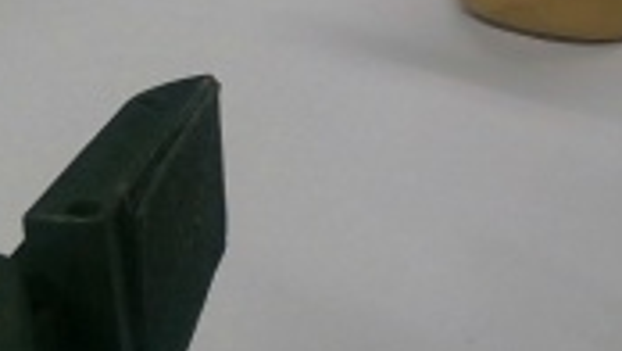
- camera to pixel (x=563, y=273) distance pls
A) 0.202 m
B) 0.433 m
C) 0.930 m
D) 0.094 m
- A
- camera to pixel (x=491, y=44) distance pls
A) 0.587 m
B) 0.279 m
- B
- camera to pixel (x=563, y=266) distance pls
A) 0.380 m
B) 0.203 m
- B
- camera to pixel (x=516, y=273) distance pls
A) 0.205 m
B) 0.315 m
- A
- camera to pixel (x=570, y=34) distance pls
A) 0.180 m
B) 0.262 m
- B
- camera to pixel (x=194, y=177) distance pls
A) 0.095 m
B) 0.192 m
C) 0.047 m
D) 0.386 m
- A
